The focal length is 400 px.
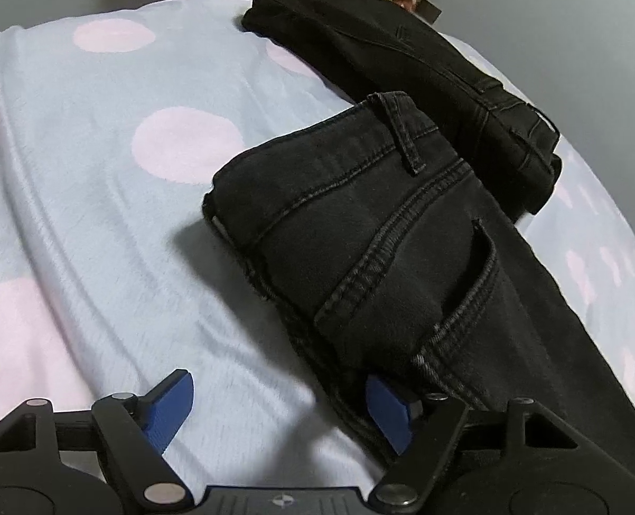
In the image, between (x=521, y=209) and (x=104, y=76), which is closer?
(x=104, y=76)

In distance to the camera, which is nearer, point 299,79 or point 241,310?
point 241,310

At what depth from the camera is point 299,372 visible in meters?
0.182

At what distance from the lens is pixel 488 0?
1339 millimetres

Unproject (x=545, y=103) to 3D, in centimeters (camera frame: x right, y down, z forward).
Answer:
(98.5, -67.2, 138.4)

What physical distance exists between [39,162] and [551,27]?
1.801 metres

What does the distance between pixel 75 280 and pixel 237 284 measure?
0.079 m

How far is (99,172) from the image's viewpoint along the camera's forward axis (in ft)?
0.623

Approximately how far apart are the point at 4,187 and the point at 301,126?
0.691 feet

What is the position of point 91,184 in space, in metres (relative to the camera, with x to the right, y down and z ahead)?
(-0.120, -0.041, 0.184)

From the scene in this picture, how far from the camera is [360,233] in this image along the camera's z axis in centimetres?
15.4

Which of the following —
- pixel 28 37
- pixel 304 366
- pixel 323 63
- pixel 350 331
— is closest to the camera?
pixel 350 331

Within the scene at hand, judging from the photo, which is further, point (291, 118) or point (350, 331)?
point (291, 118)

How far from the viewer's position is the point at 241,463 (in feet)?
0.485

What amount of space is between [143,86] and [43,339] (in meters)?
0.192

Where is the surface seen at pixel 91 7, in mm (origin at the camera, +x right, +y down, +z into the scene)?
(-613, -733, 809)

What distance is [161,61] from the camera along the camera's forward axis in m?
0.267

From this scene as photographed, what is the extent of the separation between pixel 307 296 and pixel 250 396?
5.6 cm

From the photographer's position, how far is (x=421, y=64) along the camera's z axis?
0.313 metres

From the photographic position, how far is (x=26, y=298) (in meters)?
0.138

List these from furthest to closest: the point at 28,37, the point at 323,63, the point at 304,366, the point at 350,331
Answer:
1. the point at 323,63
2. the point at 28,37
3. the point at 304,366
4. the point at 350,331

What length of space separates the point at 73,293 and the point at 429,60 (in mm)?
360

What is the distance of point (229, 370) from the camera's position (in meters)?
0.168
